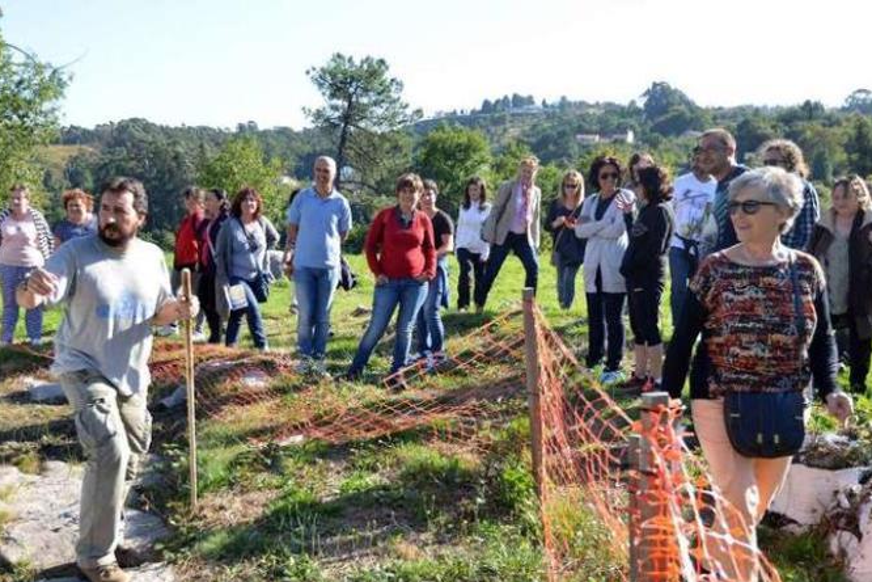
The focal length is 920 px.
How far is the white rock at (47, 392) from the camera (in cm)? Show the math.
Endpoints: (25, 390), (64, 394)
Real size ≈ 34.7 cm
Apparent size = √((64 - 25)² + (394 - 390)²) = 39 px
Distance = focal length · real size / apparent size = 920 · 34.7 / 39 = 818.6 cm
